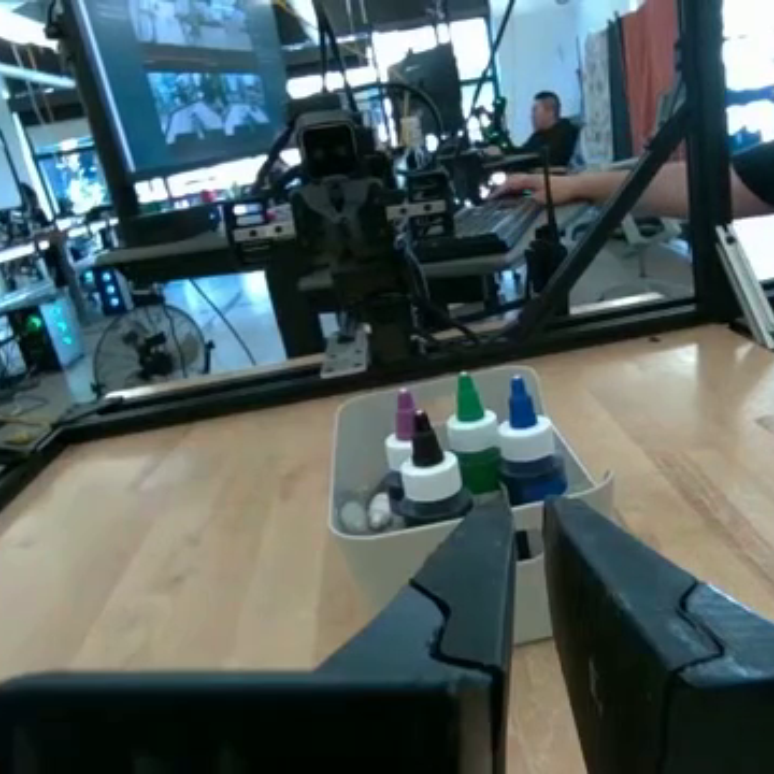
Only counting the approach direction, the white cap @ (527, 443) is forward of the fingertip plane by 21 centimetres.
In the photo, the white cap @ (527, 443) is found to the right of the gripper.
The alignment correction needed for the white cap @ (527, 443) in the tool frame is 2 centimetres right and 8 centimetres down.
